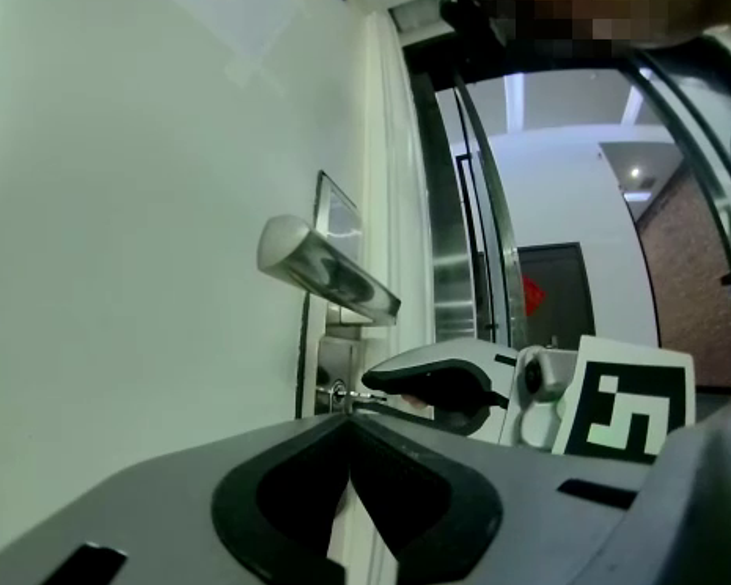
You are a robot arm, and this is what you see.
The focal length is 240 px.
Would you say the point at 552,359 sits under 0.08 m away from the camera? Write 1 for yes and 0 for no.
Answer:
0
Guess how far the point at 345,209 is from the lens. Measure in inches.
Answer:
approximately 9.2 in
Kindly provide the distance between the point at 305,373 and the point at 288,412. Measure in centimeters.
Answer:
approximately 3.1 cm
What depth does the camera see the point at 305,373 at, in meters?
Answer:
approximately 0.162 m
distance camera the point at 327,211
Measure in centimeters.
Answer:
approximately 20.5 cm
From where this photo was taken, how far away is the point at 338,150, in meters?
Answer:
approximately 0.240 m
